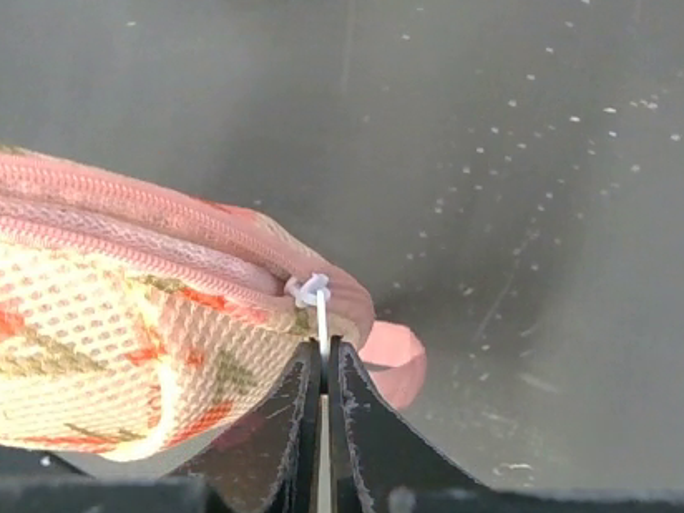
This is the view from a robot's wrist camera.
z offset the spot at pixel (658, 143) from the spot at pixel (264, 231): 13 centimeters.
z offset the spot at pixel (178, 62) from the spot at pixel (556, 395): 12 centimeters.
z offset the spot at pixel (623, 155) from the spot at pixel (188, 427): 14 centimeters.
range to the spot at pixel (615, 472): 28 centimeters.
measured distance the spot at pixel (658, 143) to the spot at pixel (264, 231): 21 centimeters.
